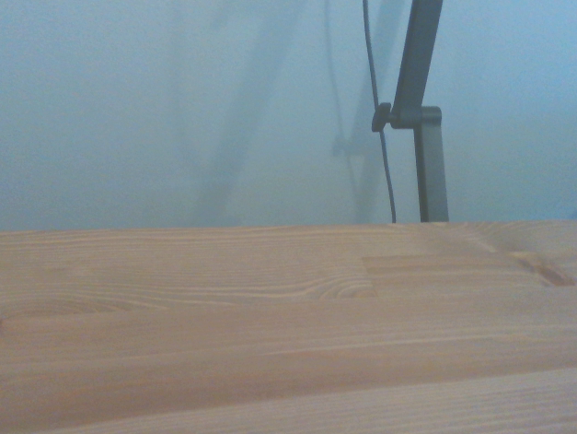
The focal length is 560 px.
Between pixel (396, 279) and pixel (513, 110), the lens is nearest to pixel (396, 279).
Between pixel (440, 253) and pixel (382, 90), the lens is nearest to pixel (440, 253).
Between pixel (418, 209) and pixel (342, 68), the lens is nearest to pixel (342, 68).
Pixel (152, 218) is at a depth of eighty-four centimetres.
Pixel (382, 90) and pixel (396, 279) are thirty-seven centimetres apart.
